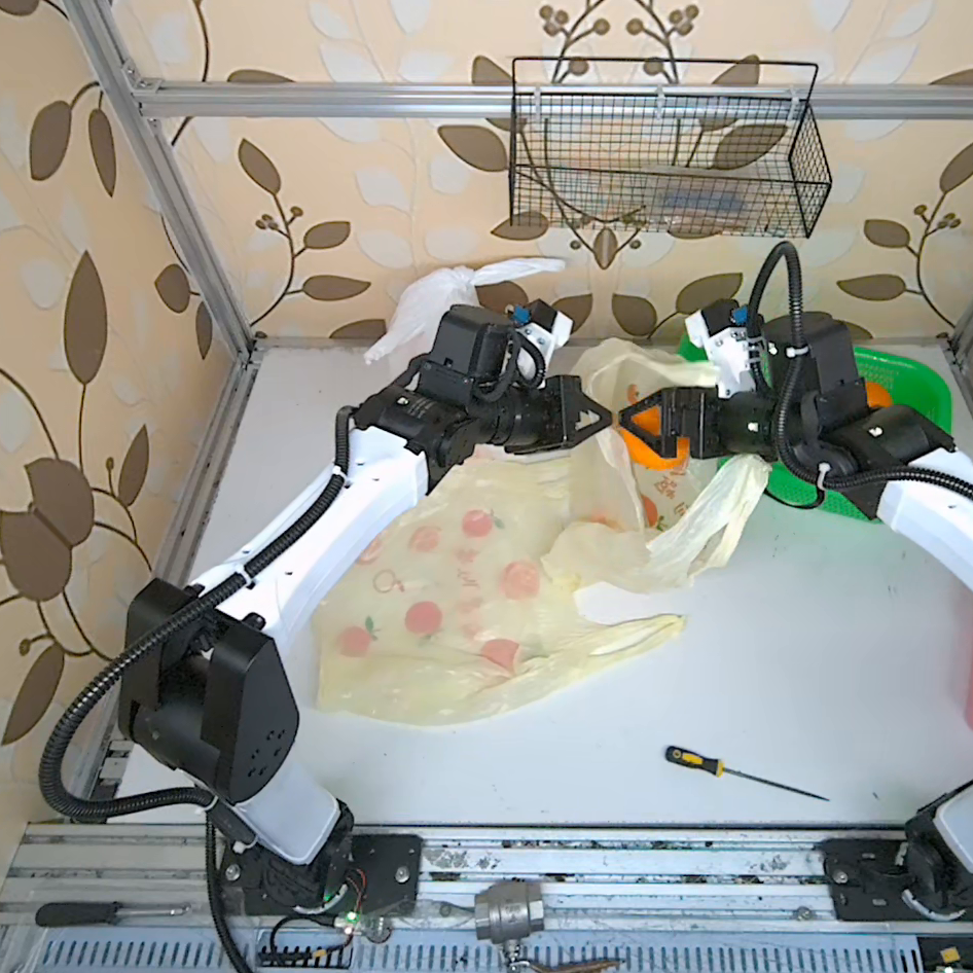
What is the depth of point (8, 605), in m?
0.754
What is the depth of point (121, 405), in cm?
95.8
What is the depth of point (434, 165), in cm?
101.9
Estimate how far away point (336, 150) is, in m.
1.006
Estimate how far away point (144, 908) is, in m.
0.733
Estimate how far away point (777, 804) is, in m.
0.807
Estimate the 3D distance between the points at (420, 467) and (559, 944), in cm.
49.7
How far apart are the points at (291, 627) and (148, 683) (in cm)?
8.5
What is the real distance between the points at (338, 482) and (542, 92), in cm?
60.7
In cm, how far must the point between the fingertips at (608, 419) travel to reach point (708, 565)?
18.0
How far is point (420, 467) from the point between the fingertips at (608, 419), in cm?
27.1
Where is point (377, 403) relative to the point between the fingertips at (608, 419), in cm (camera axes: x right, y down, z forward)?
-19.6, -1.2, -19.1
